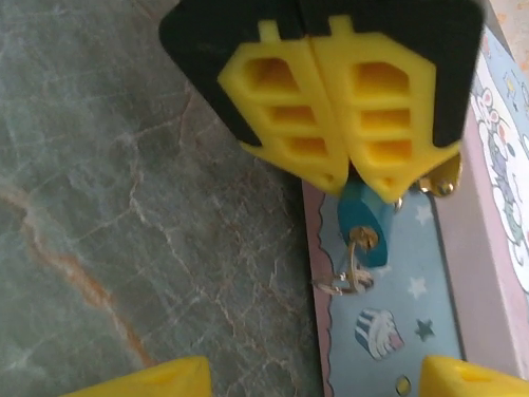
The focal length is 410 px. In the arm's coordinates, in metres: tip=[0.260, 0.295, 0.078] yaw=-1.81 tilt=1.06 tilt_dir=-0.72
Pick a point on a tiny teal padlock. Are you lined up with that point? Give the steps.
Tiny teal padlock: at (357, 213)
Where the gripper would land if it went straight down: (195, 386)
Error right in the image: about 0.008 m
Error up in the image: about 0.040 m
Image right, in the arm's axes = (cos(yaw), sin(yaw)) = (cos(-1.81), sin(-1.81)) = (-0.237, -0.972)
Image up, in the arm's axes = (-sin(yaw), cos(yaw)) = (0.972, -0.237)
Move = error right * image right + error up * image up = 0.008 * (-0.237, -0.972) + 0.040 * (0.972, -0.237) = (0.037, -0.017) m
Target = tip + move = (0.260, 0.295) + (0.037, -0.017) = (0.297, 0.278) m
Distance to move = sqrt(0.037^2 + (-0.017)^2) = 0.041 m
Lined up (within 0.02 m)? 0.041 >= 0.02, so no
